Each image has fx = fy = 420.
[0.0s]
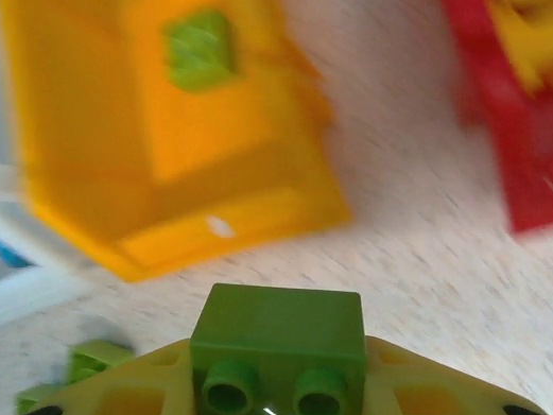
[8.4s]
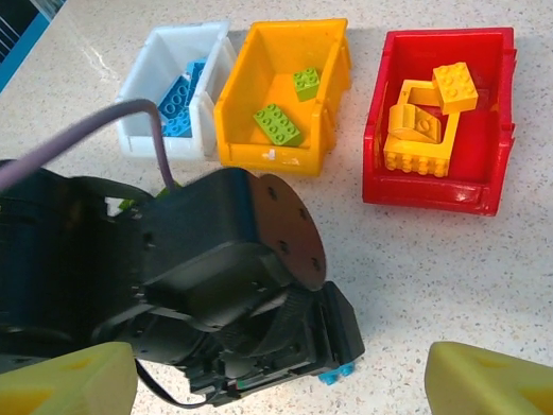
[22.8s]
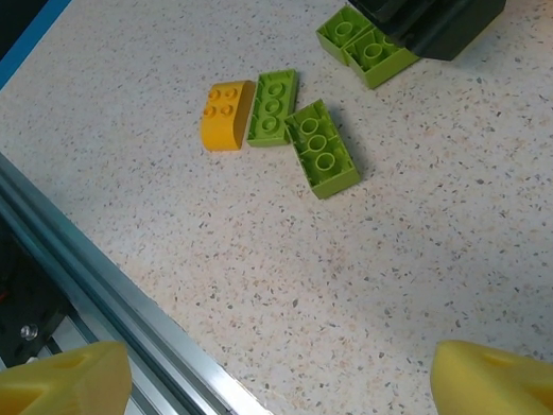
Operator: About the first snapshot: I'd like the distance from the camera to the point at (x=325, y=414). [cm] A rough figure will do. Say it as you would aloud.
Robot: seven centimetres
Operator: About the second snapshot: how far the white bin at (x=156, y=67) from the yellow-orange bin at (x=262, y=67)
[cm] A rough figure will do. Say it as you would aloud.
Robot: fifteen centimetres
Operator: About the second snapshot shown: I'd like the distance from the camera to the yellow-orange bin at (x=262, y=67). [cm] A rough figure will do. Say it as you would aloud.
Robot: fifty-three centimetres
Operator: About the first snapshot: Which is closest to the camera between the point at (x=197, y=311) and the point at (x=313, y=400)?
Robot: the point at (x=313, y=400)
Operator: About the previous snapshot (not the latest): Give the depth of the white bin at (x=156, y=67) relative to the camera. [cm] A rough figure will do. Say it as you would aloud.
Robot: fifty-six centimetres
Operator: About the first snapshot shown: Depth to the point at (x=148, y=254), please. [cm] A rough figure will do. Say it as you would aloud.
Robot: nineteen centimetres
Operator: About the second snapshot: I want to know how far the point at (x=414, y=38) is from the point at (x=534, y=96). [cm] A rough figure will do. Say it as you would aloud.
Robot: fifteen centimetres
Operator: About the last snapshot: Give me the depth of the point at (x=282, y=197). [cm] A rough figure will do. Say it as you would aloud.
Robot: thirty centimetres
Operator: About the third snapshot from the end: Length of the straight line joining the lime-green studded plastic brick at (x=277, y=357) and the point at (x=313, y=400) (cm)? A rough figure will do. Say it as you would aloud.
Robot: one centimetre
